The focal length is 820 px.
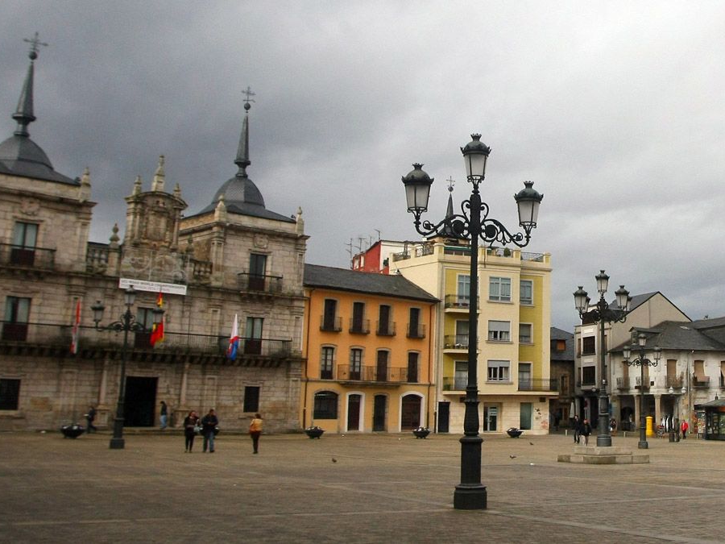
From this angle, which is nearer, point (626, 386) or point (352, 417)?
point (352, 417)

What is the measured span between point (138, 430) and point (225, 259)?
11463mm

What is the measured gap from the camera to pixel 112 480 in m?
17.1

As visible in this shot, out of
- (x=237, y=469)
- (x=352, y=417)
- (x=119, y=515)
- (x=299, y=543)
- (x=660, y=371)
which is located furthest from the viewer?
(x=660, y=371)

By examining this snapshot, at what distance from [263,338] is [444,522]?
39.0 metres

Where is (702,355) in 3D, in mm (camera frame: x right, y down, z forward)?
(28141, 6927, 67672)

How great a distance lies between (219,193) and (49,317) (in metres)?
15.4

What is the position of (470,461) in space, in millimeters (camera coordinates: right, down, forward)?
(1737, 3034, 13160)

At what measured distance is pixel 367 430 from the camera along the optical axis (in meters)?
53.4

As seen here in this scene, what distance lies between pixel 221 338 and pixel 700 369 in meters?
41.1

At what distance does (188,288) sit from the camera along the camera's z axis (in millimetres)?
47215

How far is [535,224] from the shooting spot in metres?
15.8

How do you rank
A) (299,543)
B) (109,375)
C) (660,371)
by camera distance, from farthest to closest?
(660,371)
(109,375)
(299,543)

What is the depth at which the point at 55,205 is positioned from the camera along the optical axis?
43.1 metres

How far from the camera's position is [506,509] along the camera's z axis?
13.3 m

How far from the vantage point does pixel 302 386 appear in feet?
168

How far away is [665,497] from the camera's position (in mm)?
15729

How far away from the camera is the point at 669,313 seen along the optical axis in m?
75.0

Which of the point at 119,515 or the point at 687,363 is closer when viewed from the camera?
the point at 119,515

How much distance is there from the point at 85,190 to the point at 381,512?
35486 millimetres

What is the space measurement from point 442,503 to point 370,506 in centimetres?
144

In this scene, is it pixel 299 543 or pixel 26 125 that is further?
pixel 26 125

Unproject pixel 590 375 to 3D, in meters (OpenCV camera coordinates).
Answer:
(20.20, 9.15, 72.77)
